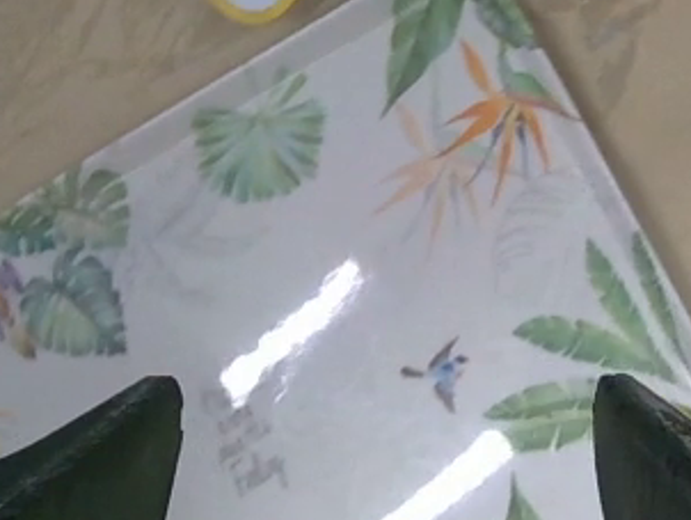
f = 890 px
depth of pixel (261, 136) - 44.9 cm
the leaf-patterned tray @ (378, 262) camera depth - 42.4 cm
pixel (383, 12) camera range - 42.9 cm
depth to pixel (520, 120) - 40.7 cm
